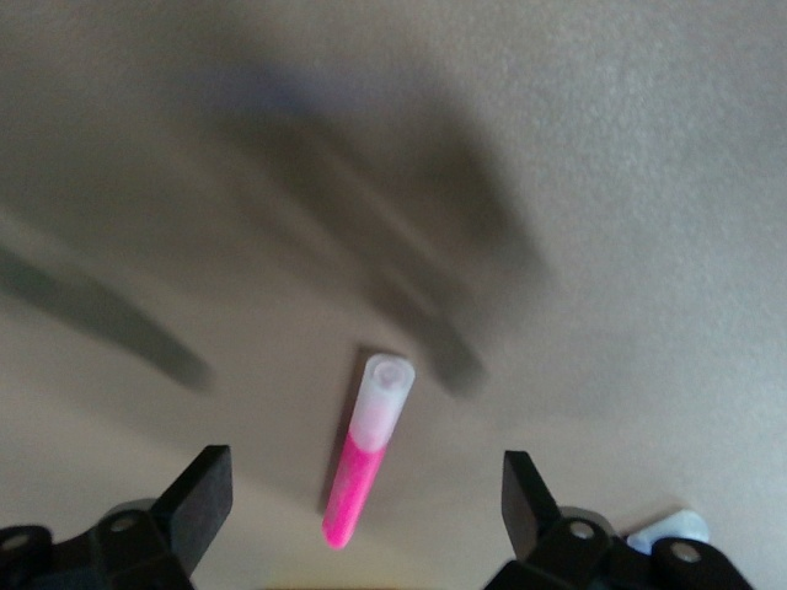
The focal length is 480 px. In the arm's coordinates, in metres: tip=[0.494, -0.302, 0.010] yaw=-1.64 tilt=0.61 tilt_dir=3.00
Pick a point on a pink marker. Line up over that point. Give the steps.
Pink marker: pixel (389, 375)
Where the gripper would land: (368, 464)
Error right in the picture: about 0.008 m
Error up in the picture: about 0.042 m
Picture right, in the arm's axes = (cos(yaw), sin(yaw)) = (cos(-1.64), sin(-1.64)) = (-0.069, -0.998)
Picture up, in the arm's axes = (-sin(yaw), cos(yaw)) = (0.998, -0.069)
Move = error right * picture right + error up * picture up = 0.008 * (-0.069, -0.998) + 0.042 * (0.998, -0.069) = (0.041, -0.011) m
Goal = tip + move = (0.494, -0.302) + (0.041, -0.011) = (0.535, -0.313) m
Length of the move = sqrt(0.041^2 + (-0.011)^2) = 0.042 m
Lined up before moving (within 0.02 m)? 0.042 >= 0.02, so no
